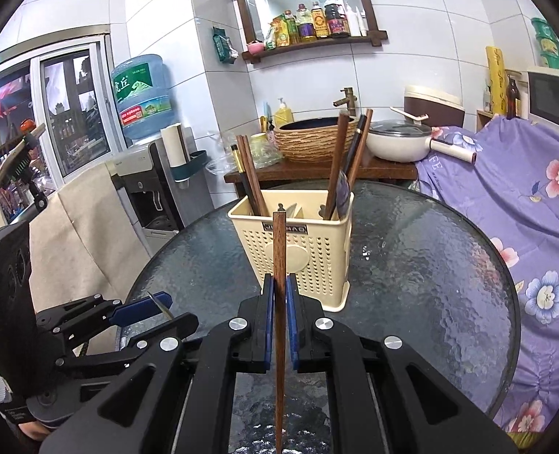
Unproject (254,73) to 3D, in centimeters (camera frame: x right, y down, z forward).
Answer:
(-14.1, -86.8, 105.4)

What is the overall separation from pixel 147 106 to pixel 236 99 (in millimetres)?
453

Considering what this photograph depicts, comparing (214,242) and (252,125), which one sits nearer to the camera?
(214,242)

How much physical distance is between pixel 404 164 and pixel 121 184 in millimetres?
1263

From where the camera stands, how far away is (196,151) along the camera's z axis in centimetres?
96.2

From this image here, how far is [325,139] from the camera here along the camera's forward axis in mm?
762

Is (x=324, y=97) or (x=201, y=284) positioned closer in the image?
(x=201, y=284)

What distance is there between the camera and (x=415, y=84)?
2.642ft

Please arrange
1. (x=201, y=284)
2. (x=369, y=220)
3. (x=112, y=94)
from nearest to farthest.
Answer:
1. (x=201, y=284)
2. (x=369, y=220)
3. (x=112, y=94)

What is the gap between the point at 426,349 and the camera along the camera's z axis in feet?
0.68

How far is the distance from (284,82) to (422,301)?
119.3 centimetres

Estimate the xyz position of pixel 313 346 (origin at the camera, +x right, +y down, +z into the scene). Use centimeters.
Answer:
(1.2, 4.3, 7.2)

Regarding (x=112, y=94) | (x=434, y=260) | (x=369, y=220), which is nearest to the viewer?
(x=434, y=260)

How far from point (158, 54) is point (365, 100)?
1.08 metres

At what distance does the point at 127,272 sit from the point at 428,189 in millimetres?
1401

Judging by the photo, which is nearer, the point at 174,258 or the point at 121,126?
the point at 174,258

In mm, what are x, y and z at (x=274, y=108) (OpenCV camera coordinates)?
(-25, -669, 1142)

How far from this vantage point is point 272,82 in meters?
1.06

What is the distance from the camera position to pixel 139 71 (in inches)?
24.51

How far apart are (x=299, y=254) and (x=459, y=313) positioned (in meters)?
0.26

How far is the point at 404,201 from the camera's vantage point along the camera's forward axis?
507 mm

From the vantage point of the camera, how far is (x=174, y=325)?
0.13 m

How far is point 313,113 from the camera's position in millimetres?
1095
